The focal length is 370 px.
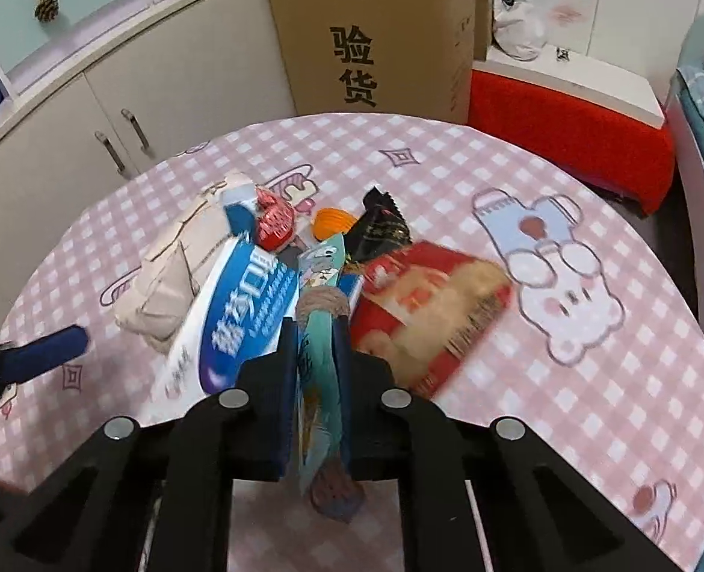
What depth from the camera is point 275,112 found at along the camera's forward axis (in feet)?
3.070

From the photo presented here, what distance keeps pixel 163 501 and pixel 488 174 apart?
0.280 metres

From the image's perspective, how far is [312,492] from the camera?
0.542ft

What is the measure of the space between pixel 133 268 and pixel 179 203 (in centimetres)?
6.9

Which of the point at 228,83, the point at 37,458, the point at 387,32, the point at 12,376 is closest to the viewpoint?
the point at 12,376

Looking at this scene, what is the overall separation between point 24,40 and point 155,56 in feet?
0.917

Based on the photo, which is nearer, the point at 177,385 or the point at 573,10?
the point at 177,385

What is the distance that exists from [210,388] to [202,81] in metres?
0.754

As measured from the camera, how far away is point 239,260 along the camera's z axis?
183 mm

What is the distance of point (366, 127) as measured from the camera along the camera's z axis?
0.998ft

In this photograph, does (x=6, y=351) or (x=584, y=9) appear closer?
(x=6, y=351)

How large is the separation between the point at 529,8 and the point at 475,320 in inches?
49.13

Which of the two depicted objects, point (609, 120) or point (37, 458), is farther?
point (609, 120)

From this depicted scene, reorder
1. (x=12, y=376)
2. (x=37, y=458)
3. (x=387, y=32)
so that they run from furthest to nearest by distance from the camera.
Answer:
(x=387, y=32)
(x=37, y=458)
(x=12, y=376)

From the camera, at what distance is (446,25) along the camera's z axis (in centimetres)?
60.8

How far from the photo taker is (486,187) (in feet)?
0.841

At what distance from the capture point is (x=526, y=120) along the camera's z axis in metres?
1.009

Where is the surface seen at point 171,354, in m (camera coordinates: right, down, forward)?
(-0.080, 0.033, 0.152)

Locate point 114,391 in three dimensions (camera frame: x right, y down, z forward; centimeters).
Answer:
(-14.9, 7.3, 19.7)

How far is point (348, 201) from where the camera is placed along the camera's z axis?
0.262m

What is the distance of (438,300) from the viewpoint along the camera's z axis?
14.2 cm

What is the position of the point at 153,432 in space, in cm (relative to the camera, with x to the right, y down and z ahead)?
(-4.5, 3.6, 7.3)

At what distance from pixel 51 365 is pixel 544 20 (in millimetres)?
1527
